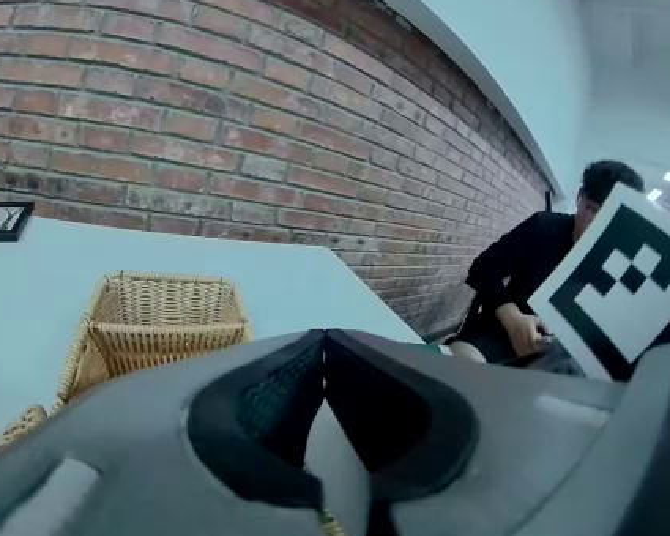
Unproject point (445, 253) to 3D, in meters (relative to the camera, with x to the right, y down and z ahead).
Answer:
(0.560, -0.062, 1.156)

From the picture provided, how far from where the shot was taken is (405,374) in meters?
0.077

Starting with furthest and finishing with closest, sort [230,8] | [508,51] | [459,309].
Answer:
[459,309] → [508,51] → [230,8]

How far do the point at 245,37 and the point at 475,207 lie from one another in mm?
1224

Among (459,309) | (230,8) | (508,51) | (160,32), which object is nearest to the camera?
(160,32)

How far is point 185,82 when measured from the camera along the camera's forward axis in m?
0.334

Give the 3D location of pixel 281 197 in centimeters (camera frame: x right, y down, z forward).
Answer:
(-13.9, -17.8, 58.2)

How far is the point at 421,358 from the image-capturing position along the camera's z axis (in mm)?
88

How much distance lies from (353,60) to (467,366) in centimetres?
67.9

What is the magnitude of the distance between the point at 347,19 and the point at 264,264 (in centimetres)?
62.9

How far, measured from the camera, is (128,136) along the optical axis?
33.7 cm

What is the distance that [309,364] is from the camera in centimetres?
10.3

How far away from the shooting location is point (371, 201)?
73.8 centimetres

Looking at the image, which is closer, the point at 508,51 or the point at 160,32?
the point at 160,32

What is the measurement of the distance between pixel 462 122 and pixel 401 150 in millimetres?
359

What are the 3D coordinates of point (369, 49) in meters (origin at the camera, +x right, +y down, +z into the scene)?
(0.099, -0.568, 0.460)

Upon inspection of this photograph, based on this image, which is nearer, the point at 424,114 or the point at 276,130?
the point at 276,130

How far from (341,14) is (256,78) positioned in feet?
0.926

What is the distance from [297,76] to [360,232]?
0.506 m

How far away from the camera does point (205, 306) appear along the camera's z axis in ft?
0.759

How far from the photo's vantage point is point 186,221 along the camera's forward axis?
0.495 m

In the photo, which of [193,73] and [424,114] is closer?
[193,73]

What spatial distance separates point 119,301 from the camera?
0.585 ft
